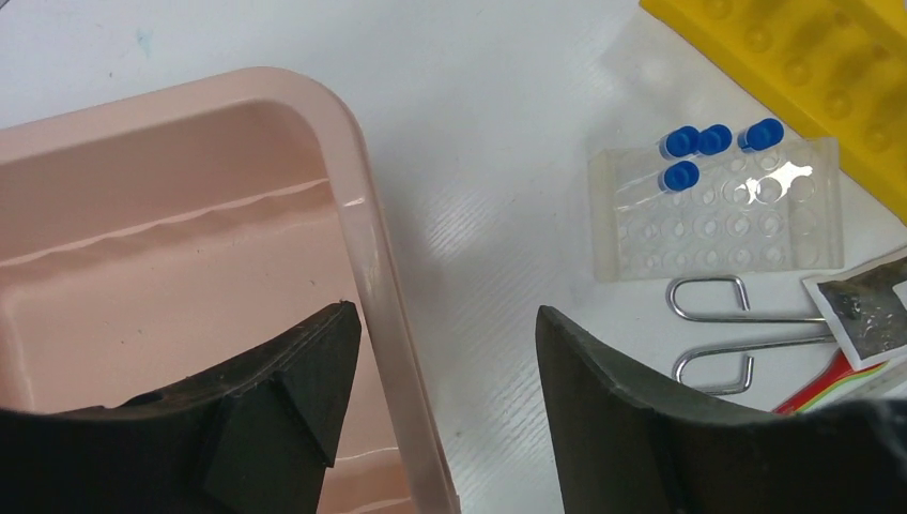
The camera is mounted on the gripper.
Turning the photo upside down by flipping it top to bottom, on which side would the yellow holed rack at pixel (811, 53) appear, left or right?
right

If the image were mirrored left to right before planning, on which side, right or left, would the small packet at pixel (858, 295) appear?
left

